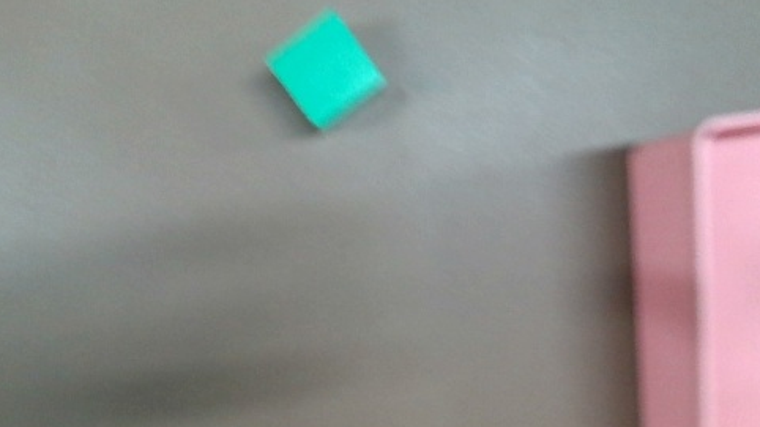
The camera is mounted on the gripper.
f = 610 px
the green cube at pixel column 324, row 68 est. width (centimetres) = 4.8
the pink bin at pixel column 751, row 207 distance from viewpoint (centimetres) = 42.3
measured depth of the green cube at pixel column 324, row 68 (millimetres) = 346
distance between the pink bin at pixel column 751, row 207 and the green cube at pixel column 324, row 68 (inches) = 12.2
